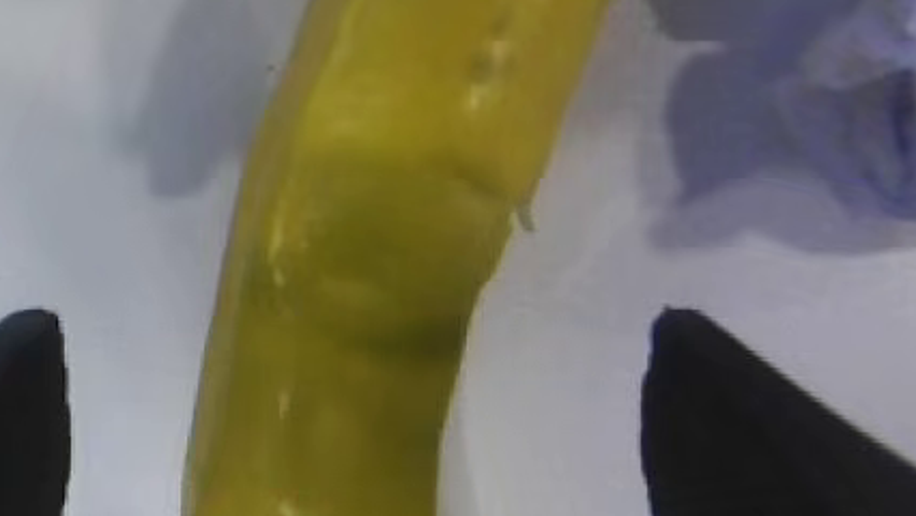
- How would you describe where the banana is, relative to the fingers, on all three gripper axes?
- 0.2 in right, 1.0 in up, 0.4 in forward
